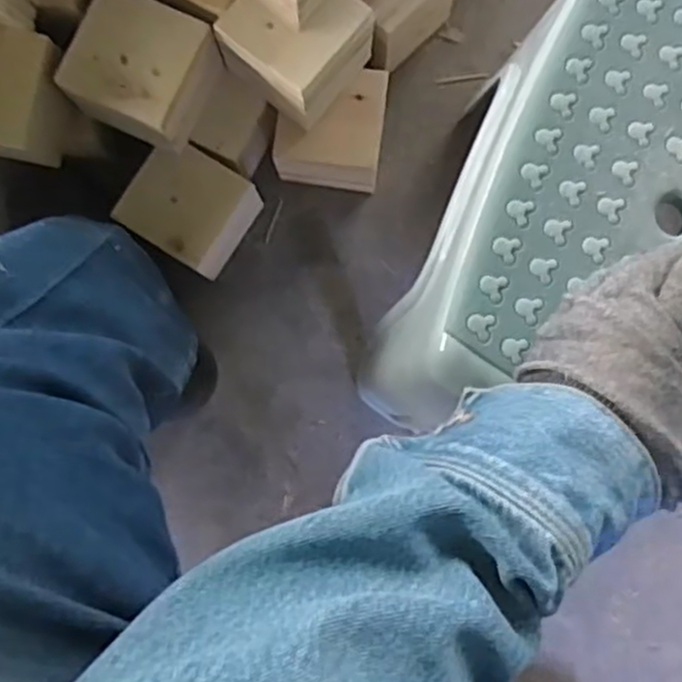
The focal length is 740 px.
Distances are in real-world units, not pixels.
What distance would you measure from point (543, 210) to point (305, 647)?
0.288 m

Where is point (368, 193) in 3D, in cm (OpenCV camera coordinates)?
(2.8, -14.8, 73.0)

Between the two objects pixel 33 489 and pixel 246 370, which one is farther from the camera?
pixel 246 370

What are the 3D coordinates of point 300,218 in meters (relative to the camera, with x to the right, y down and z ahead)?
(-0.040, -0.122, 0.732)

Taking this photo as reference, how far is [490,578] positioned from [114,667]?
0.459 feet

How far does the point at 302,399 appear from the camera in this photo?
0.725 m

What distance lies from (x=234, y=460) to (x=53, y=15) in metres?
0.421

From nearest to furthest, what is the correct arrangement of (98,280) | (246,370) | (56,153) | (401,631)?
(401,631) < (98,280) < (56,153) < (246,370)

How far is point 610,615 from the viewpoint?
0.705m

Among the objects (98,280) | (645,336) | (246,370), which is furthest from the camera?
(246,370)

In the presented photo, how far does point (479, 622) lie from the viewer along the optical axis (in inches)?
10.69

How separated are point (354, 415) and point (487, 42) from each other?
0.407 m

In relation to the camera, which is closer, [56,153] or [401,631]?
[401,631]

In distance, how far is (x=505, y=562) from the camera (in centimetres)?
28.3

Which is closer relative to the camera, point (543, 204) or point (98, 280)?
point (543, 204)

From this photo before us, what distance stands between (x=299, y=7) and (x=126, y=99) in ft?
0.524

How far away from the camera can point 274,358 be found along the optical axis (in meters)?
0.729

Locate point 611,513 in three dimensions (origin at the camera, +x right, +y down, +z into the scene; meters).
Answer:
(0.116, 0.073, 0.314)

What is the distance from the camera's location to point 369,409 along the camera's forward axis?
2.352 feet

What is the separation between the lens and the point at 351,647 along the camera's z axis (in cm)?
24.6

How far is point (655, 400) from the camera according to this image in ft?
1.088

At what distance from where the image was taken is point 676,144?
0.428 metres

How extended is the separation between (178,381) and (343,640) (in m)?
0.326
